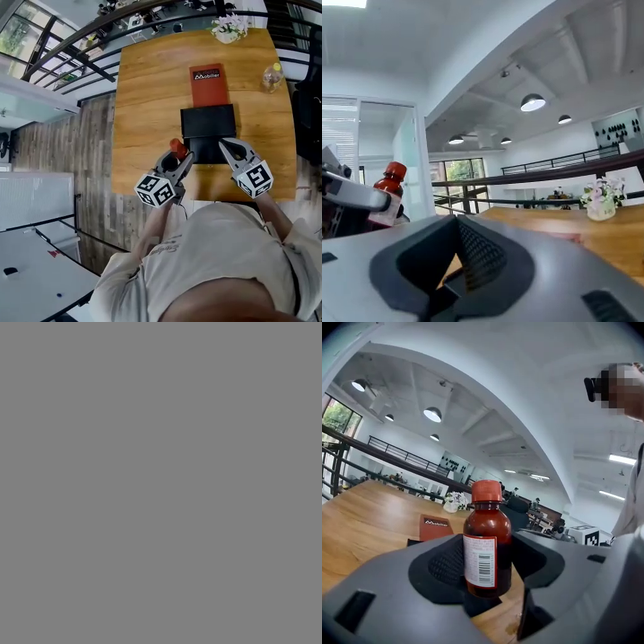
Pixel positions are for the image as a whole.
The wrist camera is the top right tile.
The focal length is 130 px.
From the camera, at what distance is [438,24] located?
1.629 metres

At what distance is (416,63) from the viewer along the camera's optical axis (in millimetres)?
2179

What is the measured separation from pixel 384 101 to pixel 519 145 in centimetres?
630.0

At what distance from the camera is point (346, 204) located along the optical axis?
0.106 metres

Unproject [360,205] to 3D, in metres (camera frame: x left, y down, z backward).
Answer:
(0.134, 0.053, -0.112)

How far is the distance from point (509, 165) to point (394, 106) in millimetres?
6429

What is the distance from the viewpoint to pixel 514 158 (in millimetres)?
7226

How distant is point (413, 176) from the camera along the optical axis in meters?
2.151

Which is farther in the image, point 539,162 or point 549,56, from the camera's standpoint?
point 539,162

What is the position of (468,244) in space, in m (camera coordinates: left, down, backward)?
(0.009, 0.063, -0.094)

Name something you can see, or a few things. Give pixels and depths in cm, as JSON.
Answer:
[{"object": "held bottle", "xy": [387, 184], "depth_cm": 15.6}]

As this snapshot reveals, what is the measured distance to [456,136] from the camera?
455.8cm

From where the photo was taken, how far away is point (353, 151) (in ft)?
4.313

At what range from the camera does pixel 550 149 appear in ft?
19.631

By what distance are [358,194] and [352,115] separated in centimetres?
222.2

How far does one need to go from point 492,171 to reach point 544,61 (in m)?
5.482

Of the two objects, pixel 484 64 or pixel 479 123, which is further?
pixel 479 123

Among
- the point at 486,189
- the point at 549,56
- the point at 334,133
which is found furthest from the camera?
the point at 486,189
